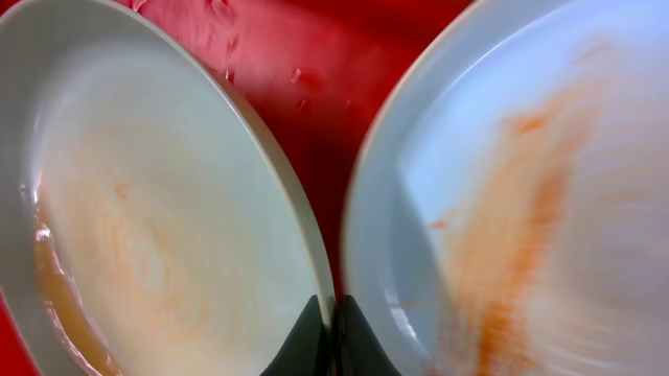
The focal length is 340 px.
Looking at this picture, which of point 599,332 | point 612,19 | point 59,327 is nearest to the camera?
point 612,19

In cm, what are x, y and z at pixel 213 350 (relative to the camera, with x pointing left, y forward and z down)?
(4.3, 12.3, 6.0)

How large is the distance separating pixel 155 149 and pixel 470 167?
4.34 inches

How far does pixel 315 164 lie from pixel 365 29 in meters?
0.057

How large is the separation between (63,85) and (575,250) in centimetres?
19.6

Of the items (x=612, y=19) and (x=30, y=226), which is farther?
(x=30, y=226)

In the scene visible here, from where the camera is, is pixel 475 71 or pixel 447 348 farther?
pixel 447 348

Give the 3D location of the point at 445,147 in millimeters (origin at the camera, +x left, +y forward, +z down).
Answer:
(-41, 121, -14)

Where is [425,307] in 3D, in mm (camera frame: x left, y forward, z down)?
(-37, 132, 47)

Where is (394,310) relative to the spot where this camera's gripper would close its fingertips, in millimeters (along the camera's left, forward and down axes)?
(-25, 38, 14)

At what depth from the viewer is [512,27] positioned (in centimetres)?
10.3

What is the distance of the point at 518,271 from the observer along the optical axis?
0.125m

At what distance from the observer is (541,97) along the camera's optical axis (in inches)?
4.35

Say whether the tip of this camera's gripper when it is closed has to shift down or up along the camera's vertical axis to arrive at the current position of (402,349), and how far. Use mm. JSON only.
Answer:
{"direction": "down", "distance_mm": 30}

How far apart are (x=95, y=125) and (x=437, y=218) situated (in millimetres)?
131

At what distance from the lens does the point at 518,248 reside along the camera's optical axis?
123 mm

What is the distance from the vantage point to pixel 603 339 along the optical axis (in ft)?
0.394

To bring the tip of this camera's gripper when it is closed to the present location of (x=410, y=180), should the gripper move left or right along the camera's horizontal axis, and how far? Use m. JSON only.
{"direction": "right", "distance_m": 0.029}

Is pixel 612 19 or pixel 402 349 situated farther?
pixel 402 349

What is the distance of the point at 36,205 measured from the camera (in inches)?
5.63

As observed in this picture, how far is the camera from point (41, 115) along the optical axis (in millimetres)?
131

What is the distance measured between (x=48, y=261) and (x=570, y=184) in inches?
8.31

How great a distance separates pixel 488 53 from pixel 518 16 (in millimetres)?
13

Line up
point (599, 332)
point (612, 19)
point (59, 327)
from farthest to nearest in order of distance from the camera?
point (59, 327) > point (599, 332) > point (612, 19)

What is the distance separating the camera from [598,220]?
0.384 ft

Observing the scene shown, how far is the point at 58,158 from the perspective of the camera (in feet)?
0.437

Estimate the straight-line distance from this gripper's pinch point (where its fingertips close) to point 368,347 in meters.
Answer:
0.032
